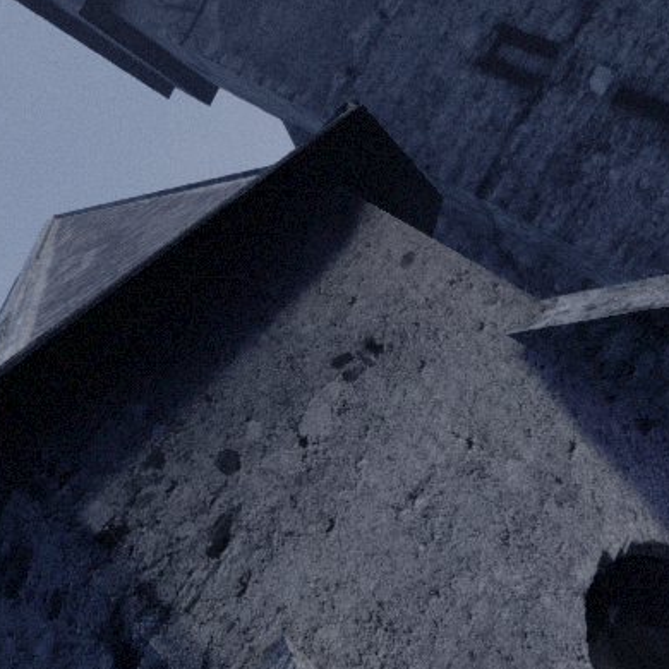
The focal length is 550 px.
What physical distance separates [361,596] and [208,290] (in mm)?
2320

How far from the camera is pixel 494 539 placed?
11.0 feet

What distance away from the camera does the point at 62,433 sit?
3.60m

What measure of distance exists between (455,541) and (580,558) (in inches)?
28.1

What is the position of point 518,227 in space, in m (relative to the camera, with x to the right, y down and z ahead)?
(2.45, -1.46, 7.18)

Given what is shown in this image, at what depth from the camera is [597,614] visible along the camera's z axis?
3309mm

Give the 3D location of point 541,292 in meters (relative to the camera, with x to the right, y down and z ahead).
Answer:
(3.28, -0.72, 8.71)

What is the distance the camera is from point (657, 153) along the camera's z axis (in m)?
5.86

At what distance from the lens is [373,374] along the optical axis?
3.88 metres

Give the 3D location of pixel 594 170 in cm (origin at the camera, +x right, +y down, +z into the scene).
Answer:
(297, -190, 610)

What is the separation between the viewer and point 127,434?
361 cm

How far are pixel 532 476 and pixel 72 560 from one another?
2740mm

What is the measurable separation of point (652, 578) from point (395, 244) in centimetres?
279

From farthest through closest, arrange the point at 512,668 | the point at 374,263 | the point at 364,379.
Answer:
the point at 374,263, the point at 364,379, the point at 512,668

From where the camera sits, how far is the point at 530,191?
6.36 m

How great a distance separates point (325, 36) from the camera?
7312mm

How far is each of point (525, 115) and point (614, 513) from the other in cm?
475

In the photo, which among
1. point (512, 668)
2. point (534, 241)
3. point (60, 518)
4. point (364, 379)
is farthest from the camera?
point (534, 241)

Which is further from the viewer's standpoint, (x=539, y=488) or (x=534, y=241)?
(x=534, y=241)

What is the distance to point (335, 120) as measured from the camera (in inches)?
170

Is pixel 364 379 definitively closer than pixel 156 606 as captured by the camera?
No

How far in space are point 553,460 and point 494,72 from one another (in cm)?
499

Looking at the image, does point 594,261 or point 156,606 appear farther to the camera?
point 594,261
